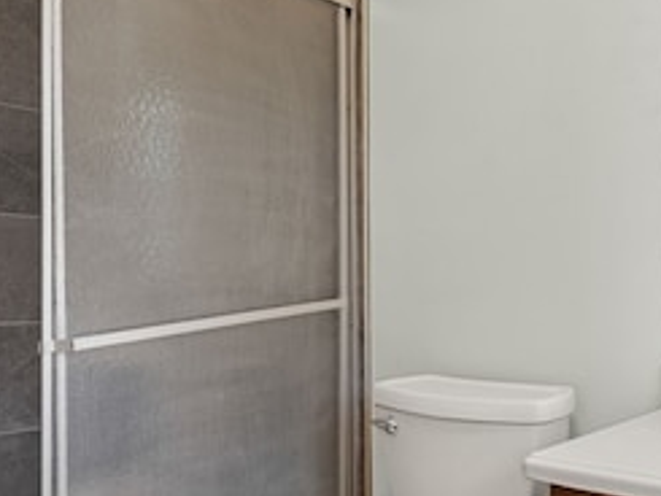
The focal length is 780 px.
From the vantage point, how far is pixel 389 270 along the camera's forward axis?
6.75 feet

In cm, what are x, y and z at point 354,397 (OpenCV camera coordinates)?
(8, 41, 212)

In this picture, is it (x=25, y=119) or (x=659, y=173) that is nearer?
(x=659, y=173)

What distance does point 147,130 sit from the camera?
1.71 m

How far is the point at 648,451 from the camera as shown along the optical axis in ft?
3.52

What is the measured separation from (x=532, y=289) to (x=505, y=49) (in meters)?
0.56

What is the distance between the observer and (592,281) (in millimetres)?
1617

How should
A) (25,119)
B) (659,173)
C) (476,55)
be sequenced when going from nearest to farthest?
(659,173), (476,55), (25,119)

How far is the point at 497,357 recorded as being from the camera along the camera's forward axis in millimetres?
1788

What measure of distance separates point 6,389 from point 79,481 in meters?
0.83

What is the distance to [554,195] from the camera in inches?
66.5

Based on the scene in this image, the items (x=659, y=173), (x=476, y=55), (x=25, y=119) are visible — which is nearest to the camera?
(x=659, y=173)

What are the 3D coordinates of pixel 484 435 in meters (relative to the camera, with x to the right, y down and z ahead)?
(0.32, 0.38, 1.53)

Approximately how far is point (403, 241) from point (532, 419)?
68 centimetres

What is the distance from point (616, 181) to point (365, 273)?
30.2 inches

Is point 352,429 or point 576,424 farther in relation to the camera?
point 352,429

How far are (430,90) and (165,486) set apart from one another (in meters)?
1.12

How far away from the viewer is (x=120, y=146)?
1658 mm

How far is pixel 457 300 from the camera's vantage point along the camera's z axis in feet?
6.18

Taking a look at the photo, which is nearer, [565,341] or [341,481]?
[565,341]

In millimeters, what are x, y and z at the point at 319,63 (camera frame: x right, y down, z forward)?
(-15, -481, 2100)

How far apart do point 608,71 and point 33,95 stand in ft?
5.31

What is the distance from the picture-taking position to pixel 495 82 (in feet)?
5.94
